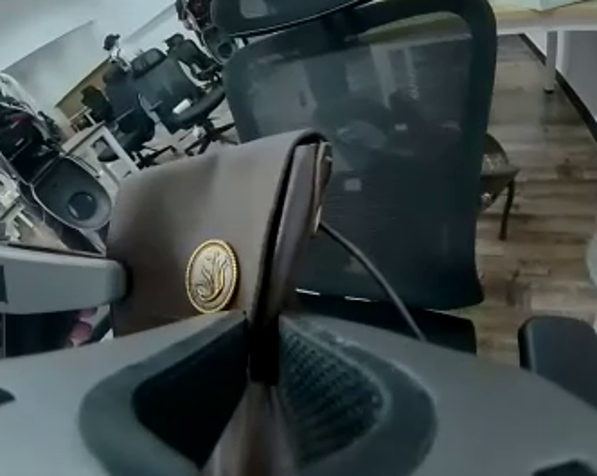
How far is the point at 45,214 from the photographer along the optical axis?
1124 mm

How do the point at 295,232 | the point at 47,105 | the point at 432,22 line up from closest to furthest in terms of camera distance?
the point at 295,232, the point at 432,22, the point at 47,105

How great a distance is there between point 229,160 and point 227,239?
36mm

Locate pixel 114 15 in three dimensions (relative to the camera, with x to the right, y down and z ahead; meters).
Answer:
(-2.923, -3.480, 2.792)

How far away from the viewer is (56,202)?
1.089 m

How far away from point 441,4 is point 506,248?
0.915 metres

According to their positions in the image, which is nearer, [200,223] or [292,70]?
[200,223]

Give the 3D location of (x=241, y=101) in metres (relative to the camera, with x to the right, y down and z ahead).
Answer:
(-0.118, -0.289, 0.518)

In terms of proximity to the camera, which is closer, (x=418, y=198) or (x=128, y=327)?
(x=128, y=327)

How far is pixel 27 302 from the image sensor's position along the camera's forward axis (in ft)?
0.336

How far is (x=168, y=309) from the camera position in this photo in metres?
0.131

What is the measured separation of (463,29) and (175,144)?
283.9 centimetres

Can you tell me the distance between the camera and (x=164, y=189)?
0.443 ft

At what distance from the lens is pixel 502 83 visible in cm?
145.7

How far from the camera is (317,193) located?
10.8cm

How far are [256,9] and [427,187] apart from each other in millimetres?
416

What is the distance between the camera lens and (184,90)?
200.7cm

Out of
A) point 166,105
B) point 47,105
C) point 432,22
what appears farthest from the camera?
point 47,105

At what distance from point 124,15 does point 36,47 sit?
60.22 inches

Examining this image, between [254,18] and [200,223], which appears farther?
[254,18]

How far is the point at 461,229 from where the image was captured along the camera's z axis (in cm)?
40.9

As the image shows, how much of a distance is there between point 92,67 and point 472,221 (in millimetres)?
6096

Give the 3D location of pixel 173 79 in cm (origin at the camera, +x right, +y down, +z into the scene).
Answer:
(-110.9, -139.3, 198.3)
